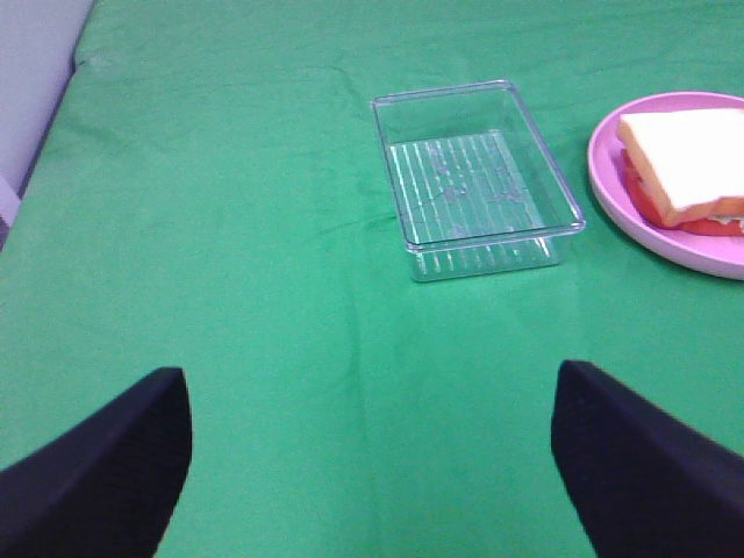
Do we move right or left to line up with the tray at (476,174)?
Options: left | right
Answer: right
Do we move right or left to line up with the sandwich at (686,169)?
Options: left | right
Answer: right
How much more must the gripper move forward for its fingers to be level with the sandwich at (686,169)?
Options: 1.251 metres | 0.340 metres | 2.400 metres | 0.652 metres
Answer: 0.340 metres
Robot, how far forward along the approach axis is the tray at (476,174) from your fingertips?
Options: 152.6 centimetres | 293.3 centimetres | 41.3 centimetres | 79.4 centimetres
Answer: 41.3 centimetres
